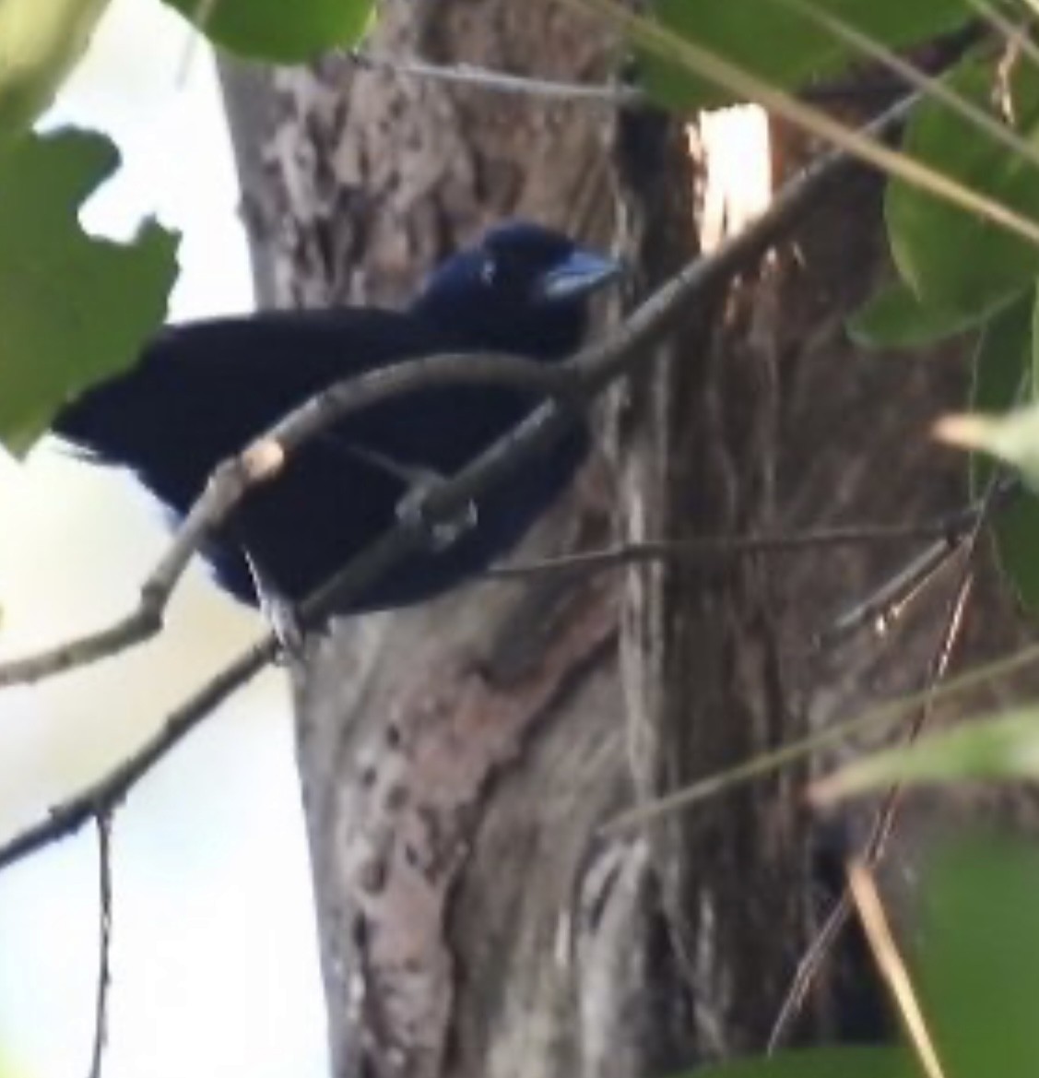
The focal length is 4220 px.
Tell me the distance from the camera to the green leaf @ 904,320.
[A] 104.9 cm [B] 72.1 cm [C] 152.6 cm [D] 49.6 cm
[B]
